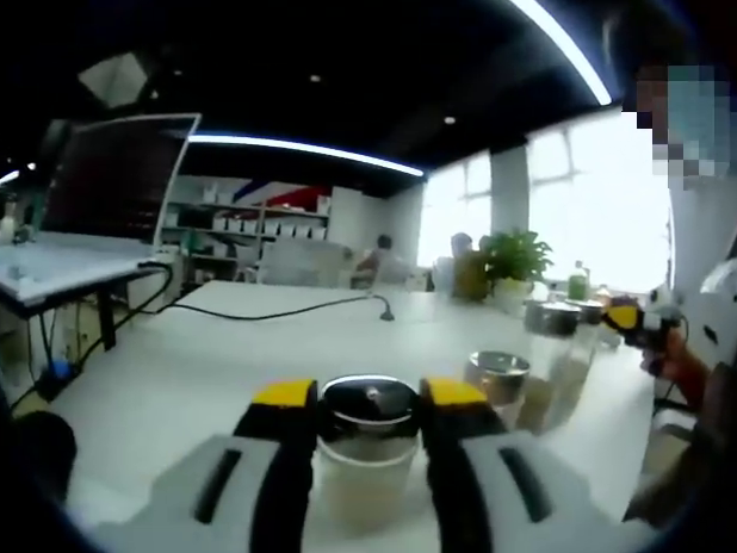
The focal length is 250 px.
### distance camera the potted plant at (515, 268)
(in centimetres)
91.7 centimetres

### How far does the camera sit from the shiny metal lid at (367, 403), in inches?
3.6 inches

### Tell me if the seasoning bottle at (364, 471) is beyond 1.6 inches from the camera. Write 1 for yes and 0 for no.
1

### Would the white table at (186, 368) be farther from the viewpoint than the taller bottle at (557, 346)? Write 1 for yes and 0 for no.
1

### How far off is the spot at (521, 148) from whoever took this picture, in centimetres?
240.7 centimetres

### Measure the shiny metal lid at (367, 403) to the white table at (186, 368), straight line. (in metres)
0.256 metres

